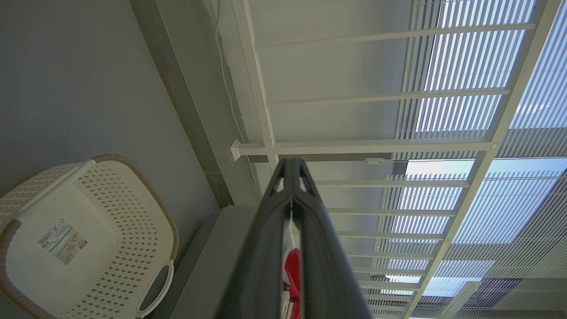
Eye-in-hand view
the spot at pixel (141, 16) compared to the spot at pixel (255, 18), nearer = The spot at pixel (141, 16).
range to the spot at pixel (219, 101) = 84.0 cm.
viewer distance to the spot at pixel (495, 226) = 118.2 cm.
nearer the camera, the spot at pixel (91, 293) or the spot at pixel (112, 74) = The spot at pixel (91, 293).
